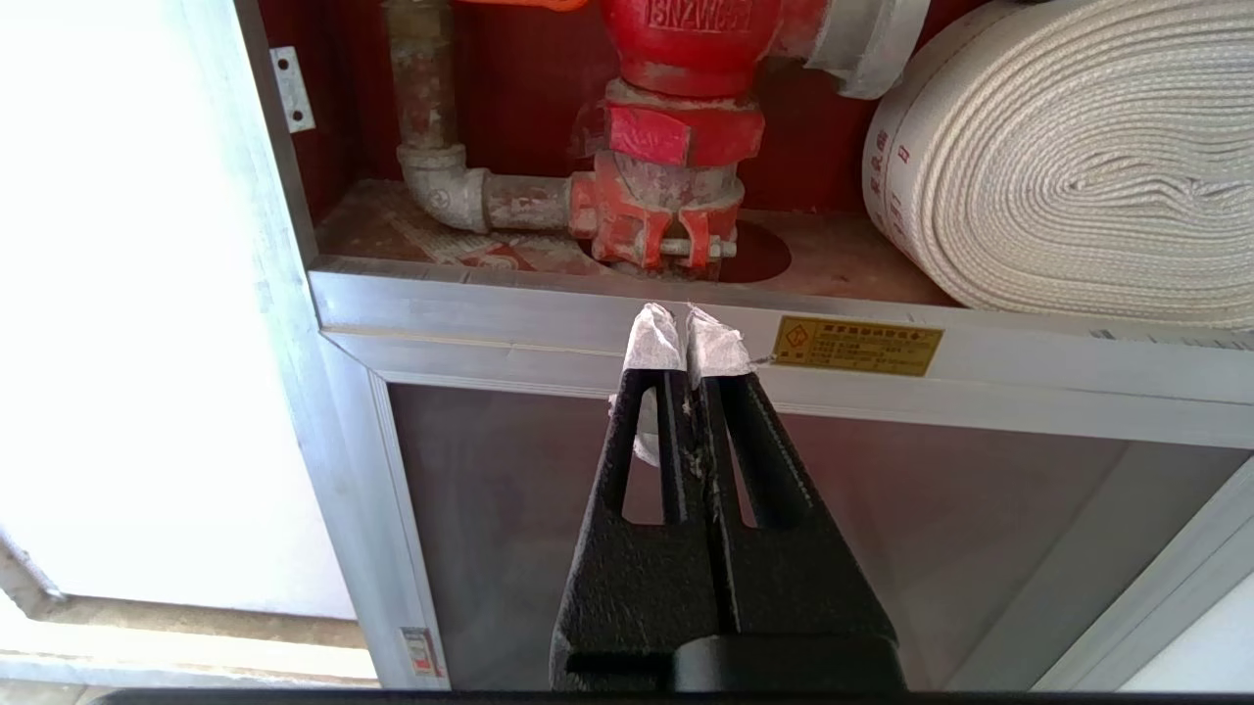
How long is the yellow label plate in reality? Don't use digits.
ten centimetres
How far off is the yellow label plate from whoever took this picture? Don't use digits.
thirty-seven centimetres
